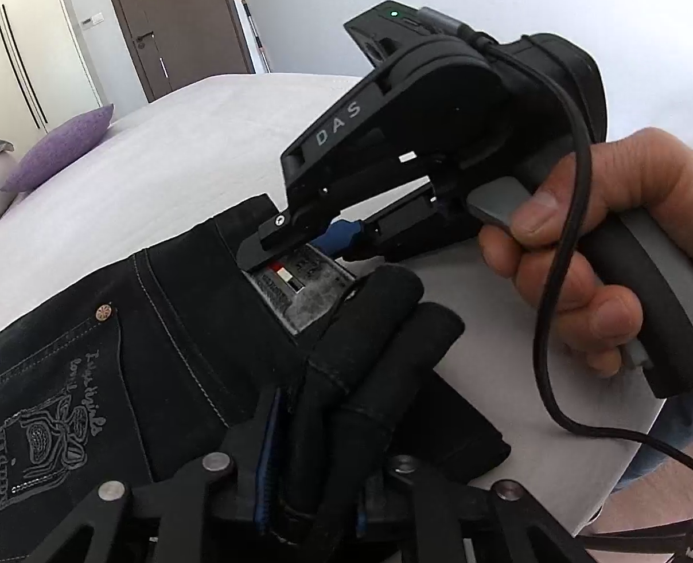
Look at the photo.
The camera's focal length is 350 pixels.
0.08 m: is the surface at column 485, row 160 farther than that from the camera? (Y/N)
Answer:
Y
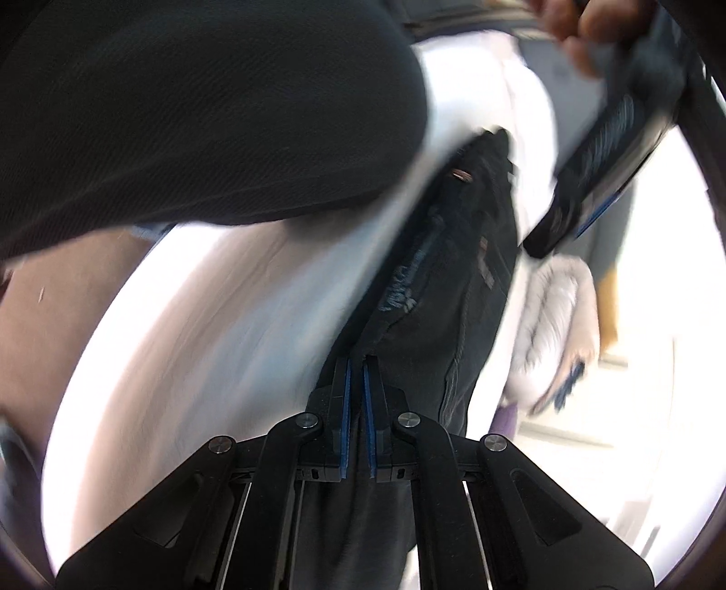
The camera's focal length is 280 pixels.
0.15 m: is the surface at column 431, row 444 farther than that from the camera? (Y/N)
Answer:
N
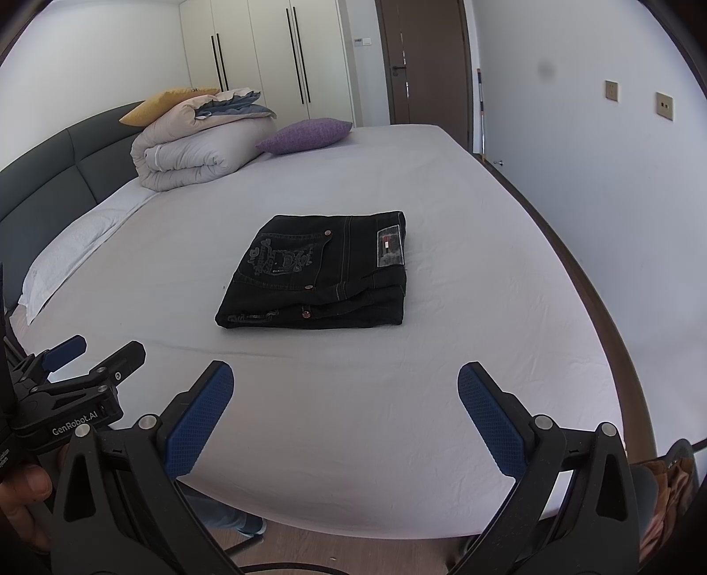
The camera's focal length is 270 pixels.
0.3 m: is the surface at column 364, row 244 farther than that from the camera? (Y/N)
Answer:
Y
